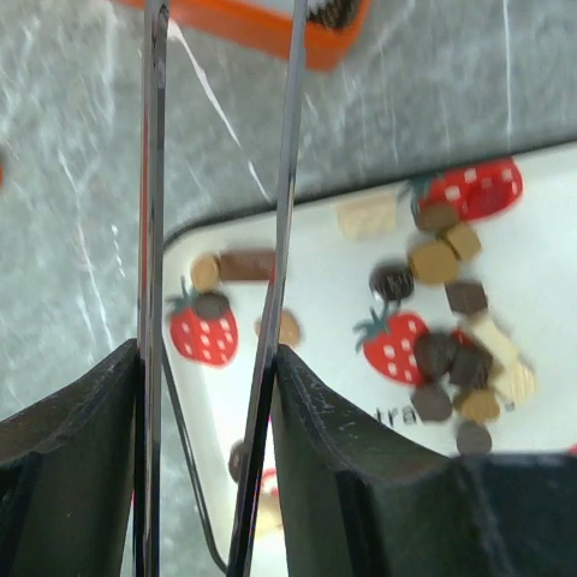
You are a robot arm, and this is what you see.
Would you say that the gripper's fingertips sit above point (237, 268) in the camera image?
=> No
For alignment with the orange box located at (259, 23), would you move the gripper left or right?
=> Right
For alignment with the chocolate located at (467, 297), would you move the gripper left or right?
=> Right
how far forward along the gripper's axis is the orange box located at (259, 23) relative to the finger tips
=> 22.0 cm
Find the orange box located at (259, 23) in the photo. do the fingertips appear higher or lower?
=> Lower
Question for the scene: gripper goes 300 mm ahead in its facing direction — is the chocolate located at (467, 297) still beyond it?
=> No
